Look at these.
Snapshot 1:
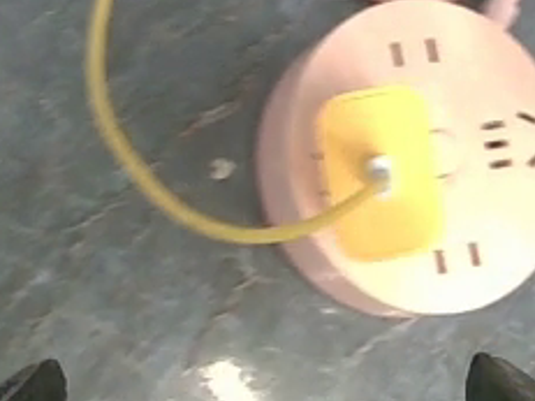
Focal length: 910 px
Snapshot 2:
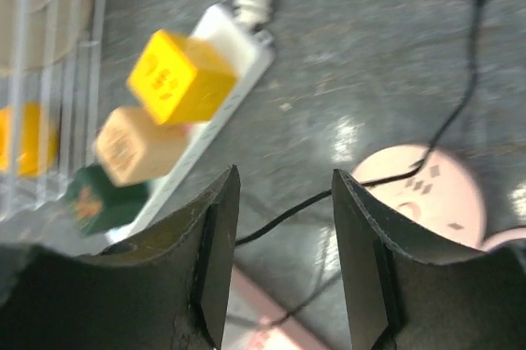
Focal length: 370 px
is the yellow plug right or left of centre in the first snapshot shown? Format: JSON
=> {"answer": "right"}
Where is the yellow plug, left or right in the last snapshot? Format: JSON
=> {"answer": "left"}
